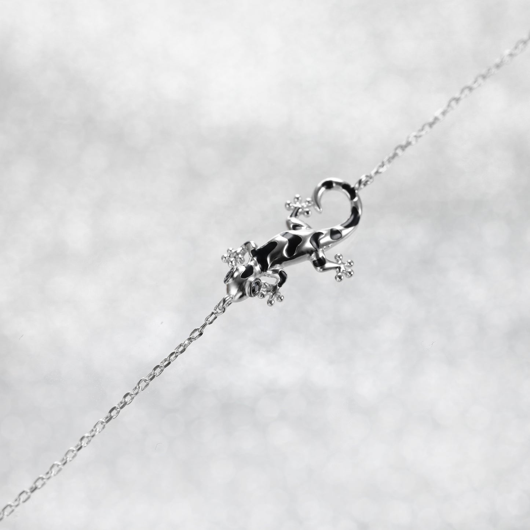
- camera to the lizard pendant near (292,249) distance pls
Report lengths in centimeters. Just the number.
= 12.8
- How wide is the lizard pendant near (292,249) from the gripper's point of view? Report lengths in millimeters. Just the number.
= 13
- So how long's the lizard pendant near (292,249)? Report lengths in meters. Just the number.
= 0.022
